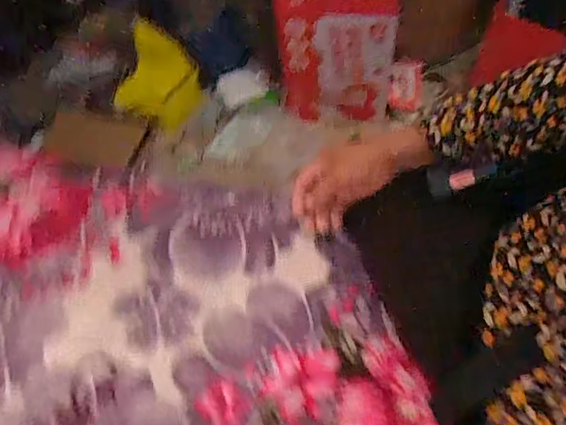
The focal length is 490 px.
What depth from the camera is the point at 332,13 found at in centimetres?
88.8

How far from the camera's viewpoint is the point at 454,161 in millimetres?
465

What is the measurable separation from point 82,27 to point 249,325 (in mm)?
817

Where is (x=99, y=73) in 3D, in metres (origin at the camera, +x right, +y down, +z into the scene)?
(-0.438, -0.334, 1.188)

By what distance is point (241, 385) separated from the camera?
1.743ft

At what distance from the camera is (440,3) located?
1.000 metres

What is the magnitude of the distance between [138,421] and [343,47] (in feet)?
2.470

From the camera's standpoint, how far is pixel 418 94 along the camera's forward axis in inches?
44.52

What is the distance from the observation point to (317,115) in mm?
1150

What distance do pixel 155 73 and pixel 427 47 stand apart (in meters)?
0.657

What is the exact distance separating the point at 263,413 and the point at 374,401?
0.114 m

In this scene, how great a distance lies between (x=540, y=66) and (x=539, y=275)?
18.3 cm

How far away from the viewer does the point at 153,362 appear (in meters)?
0.548

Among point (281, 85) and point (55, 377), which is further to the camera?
point (281, 85)

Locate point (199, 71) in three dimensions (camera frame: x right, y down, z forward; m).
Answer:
(-0.204, -0.347, 1.200)

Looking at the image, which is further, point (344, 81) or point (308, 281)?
point (344, 81)

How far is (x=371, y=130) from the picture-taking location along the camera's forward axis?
3.793 ft

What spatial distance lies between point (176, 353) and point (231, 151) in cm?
64.2

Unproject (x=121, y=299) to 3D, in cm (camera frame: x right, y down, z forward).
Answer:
(-18.3, 9.7, 58.2)

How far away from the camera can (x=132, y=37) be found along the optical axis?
1081 mm

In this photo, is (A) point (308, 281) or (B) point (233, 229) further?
(B) point (233, 229)

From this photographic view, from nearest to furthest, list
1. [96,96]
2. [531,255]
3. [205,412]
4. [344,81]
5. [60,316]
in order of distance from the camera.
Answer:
[531,255], [205,412], [60,316], [344,81], [96,96]

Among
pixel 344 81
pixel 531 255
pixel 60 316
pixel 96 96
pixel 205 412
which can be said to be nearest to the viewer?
pixel 531 255
